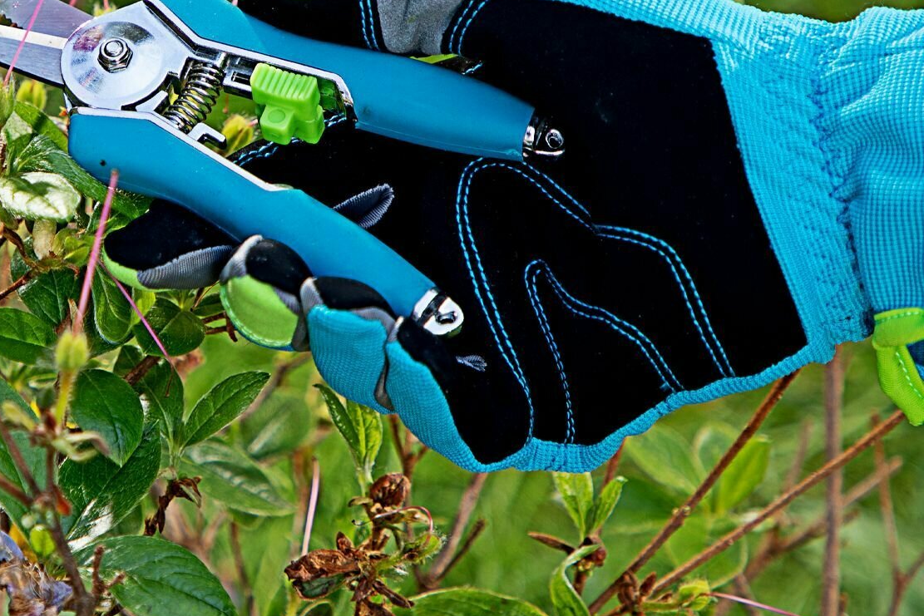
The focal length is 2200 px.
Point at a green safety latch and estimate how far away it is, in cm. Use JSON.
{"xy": [287, 104], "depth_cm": 52.1}
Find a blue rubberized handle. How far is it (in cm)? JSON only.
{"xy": [371, 81], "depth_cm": 53.3}
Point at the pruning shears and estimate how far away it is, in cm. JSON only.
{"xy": [289, 88], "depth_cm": 52.2}
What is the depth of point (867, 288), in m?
0.514
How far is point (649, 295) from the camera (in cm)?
53.0
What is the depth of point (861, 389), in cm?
78.2
